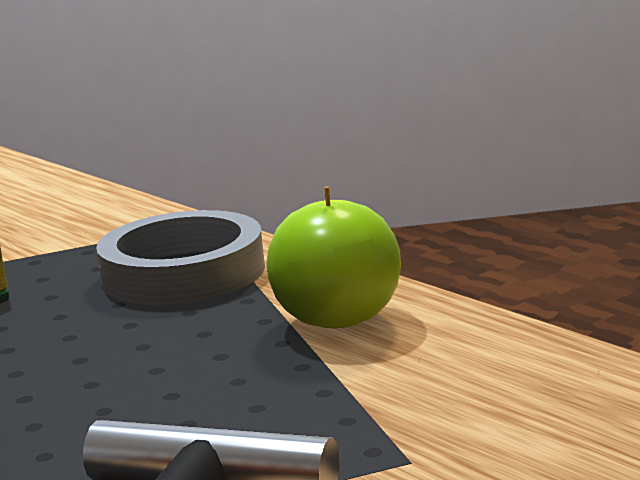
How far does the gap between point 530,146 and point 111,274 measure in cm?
261.6

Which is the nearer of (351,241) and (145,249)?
(351,241)

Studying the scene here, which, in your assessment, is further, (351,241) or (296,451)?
(351,241)

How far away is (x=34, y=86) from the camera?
327.9cm

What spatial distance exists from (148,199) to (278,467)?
1.530 ft

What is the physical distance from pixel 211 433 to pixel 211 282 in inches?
8.97

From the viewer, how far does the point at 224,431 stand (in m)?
0.636

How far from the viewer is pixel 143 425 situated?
64.9 centimetres

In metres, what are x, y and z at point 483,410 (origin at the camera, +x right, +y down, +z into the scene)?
(0.077, 0.080, 0.692)

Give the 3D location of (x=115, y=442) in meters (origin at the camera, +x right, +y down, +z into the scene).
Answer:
(-0.089, 0.089, 0.643)

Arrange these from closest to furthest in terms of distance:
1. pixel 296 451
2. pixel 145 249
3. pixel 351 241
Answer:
pixel 296 451
pixel 351 241
pixel 145 249

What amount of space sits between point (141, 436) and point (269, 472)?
6.3 cm

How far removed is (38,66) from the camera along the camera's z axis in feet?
10.711

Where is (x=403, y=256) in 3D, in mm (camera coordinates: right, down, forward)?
(185, 37, 3255)

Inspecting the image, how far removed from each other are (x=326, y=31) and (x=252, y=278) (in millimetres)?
2454

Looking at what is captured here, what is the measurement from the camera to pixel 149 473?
2.093 feet

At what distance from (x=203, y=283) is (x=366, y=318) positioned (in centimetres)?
11.5

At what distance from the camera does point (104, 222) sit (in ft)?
3.321

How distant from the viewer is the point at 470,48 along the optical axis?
10.874ft

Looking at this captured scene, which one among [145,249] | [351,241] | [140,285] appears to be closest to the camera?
[351,241]

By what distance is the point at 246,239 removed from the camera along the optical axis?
87.8 cm

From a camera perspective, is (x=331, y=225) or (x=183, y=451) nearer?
(x=183, y=451)

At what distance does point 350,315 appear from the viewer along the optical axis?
776mm
